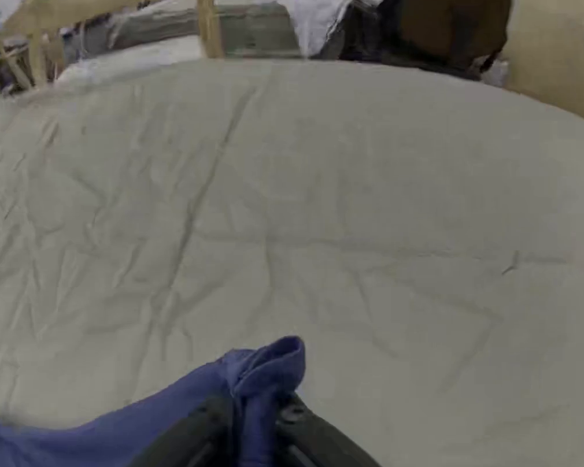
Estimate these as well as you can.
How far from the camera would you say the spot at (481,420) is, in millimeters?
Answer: 172 millimeters
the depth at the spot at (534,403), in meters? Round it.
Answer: 0.18 meters
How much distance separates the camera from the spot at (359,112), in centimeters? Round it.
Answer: 45 centimeters
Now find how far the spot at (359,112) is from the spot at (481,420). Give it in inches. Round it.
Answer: 16 inches
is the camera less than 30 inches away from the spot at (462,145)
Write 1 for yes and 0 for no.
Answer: 1
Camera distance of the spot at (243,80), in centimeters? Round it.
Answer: 53 centimeters
